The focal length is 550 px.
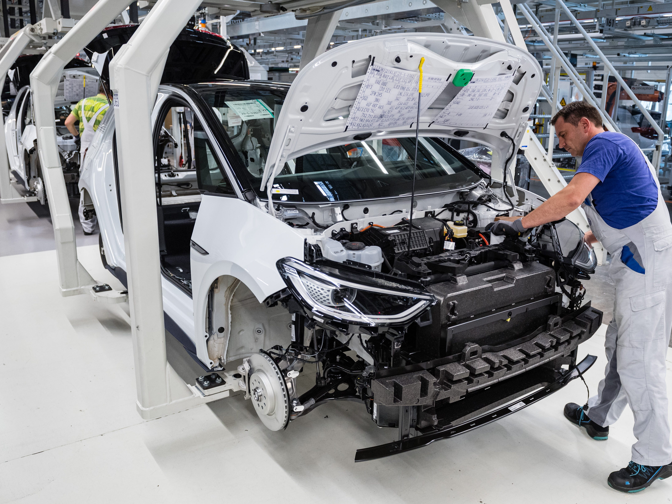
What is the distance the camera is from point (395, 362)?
205 centimetres

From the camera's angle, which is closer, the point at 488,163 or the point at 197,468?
the point at 197,468

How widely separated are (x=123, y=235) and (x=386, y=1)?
4914mm

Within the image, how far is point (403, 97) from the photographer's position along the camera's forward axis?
235 cm

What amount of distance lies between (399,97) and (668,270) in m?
1.36

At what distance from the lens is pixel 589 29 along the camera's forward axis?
1133cm

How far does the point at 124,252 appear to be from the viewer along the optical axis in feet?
11.4

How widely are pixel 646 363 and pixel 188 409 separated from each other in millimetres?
2085

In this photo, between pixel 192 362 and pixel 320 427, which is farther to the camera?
pixel 192 362

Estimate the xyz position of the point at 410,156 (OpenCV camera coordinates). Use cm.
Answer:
(43, -55, 319)

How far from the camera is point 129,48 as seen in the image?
2.15m

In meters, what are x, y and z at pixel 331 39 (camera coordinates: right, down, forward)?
(-0.12, -5.82, 15.05)

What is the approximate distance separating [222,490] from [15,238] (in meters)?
5.17

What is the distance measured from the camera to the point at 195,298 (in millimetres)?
2695

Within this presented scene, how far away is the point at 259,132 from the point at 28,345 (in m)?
2.19

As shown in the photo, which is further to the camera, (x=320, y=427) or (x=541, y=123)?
(x=541, y=123)

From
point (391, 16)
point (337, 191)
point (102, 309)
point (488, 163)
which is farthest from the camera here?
point (391, 16)

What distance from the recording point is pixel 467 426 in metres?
2.11

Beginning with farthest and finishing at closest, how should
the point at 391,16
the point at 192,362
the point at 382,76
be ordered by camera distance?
the point at 391,16, the point at 192,362, the point at 382,76

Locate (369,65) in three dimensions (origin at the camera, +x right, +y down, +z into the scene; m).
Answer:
(0.13, -0.72, 2.13)

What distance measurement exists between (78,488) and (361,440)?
1264mm

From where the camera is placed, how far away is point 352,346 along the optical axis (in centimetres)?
218

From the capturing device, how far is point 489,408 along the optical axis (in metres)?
2.19
